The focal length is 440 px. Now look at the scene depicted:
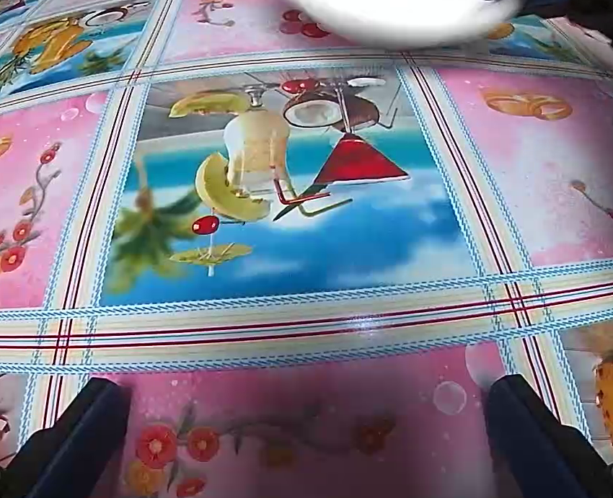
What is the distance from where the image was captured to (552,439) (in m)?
0.076

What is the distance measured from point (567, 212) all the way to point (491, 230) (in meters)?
0.039

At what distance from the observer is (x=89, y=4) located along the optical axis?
30.0 cm

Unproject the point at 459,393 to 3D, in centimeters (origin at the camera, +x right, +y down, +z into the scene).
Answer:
(4.3, 4.1, 11.5)

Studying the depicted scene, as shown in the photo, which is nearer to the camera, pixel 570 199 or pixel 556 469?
pixel 556 469

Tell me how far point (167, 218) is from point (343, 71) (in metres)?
0.119

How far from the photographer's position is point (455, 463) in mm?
103

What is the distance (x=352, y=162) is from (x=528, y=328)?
9.1cm

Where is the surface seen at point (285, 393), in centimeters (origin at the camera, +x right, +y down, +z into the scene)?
(-0.6, 3.9, 11.6)

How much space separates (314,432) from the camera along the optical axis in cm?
11.0

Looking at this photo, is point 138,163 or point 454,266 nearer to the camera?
point 454,266

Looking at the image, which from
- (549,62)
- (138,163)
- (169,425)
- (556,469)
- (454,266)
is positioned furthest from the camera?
(549,62)

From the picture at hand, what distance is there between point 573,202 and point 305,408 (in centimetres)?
13.5

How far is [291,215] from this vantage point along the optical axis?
0.155 meters

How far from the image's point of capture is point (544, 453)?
75 millimetres

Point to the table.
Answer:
(580, 185)

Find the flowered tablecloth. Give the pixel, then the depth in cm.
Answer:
[270,466], 10.4 cm

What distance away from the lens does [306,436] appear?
109 millimetres

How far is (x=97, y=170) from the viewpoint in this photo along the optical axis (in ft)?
0.564
